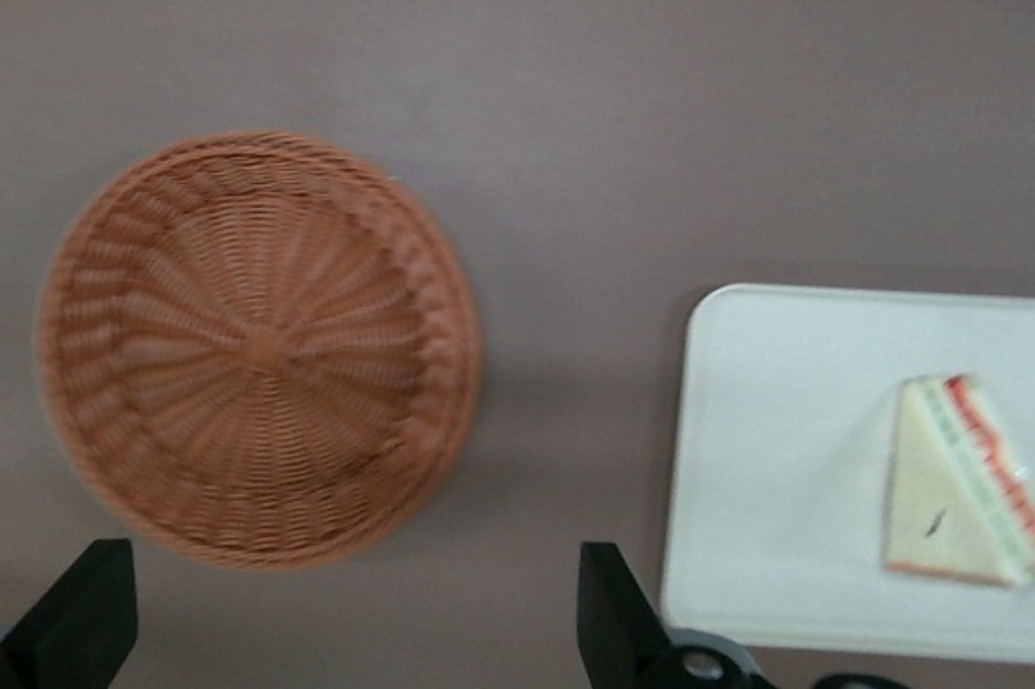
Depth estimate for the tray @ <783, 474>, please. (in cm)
54.3 centimeters

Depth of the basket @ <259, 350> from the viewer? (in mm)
533 millimeters

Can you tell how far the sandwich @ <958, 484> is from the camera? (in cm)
54.1 centimeters

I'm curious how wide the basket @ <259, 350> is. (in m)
0.291 meters

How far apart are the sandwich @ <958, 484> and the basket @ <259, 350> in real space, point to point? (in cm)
51.2 centimeters

